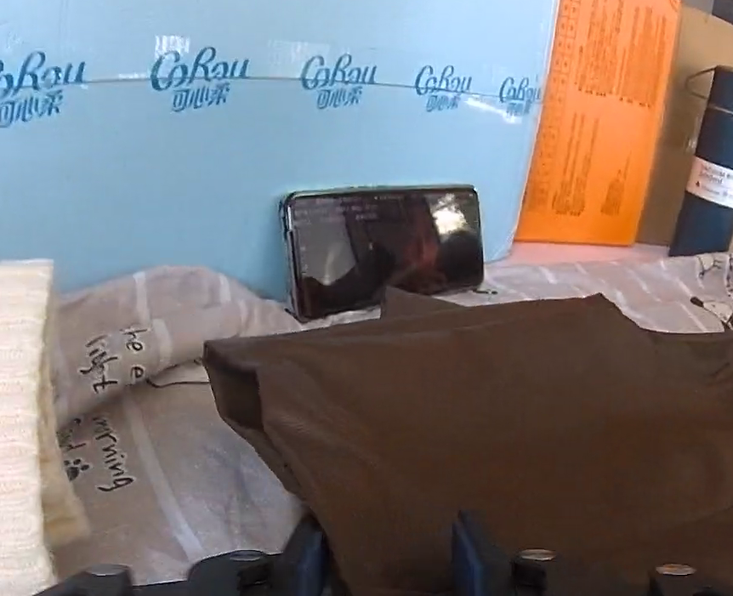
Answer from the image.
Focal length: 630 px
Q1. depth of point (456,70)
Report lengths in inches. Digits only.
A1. 16.0

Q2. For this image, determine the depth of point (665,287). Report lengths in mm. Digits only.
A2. 469

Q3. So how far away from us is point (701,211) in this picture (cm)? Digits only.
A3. 59.4

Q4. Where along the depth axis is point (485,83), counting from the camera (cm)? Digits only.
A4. 43.0

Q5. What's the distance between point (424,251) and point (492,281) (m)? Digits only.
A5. 0.074

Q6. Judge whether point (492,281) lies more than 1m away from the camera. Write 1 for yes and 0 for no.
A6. 0

